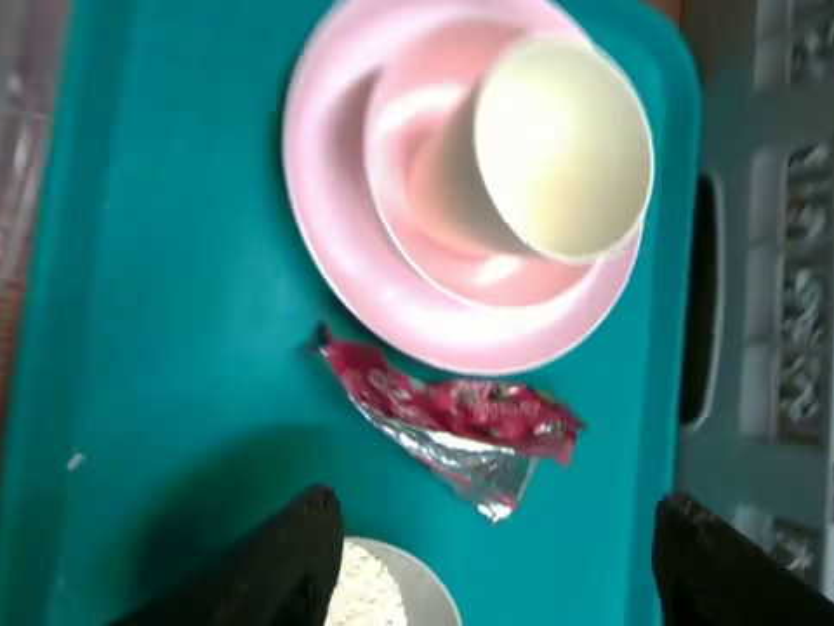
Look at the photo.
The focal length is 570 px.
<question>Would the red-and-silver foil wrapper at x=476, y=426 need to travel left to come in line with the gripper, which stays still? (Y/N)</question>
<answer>N.</answer>
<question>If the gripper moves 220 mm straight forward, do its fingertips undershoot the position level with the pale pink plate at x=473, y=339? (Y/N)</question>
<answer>N.</answer>
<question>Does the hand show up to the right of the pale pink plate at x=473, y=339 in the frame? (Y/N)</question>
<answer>Y.</answer>
